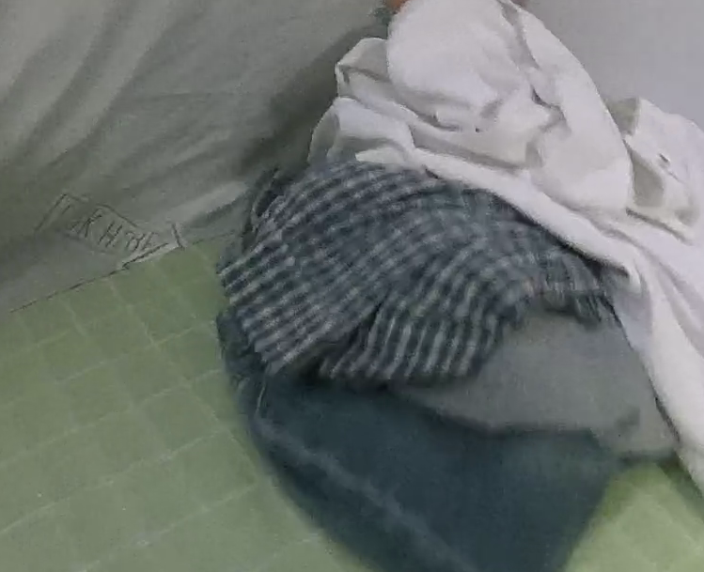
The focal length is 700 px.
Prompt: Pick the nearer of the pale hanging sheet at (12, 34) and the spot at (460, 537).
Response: The spot at (460, 537), I think.

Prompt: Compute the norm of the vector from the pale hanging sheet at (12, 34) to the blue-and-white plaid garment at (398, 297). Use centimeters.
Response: Around 31.6 centimeters, point to point.

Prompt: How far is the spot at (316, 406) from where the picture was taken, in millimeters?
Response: 402 millimeters from the camera.

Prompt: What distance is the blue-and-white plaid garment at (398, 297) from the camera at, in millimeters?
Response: The blue-and-white plaid garment at (398, 297) sits about 395 millimeters away.

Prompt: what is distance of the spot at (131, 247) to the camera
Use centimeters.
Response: It's 55.5 centimeters away.

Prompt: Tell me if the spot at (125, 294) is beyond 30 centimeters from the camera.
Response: yes

